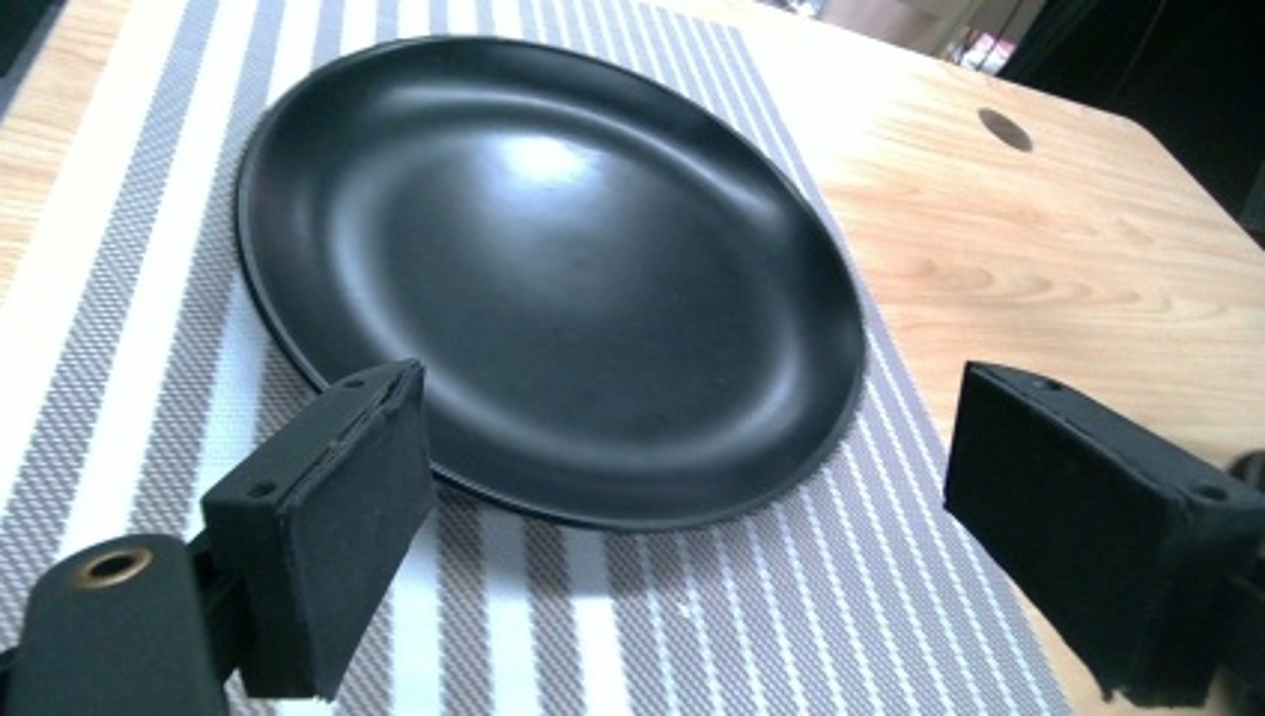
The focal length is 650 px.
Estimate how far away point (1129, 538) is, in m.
0.067
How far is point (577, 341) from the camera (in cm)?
21.9
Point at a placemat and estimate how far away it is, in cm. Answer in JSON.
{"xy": [824, 607], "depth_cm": 19.8}
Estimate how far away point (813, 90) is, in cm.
40.5
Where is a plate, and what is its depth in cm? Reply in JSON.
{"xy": [514, 225], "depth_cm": 24.0}
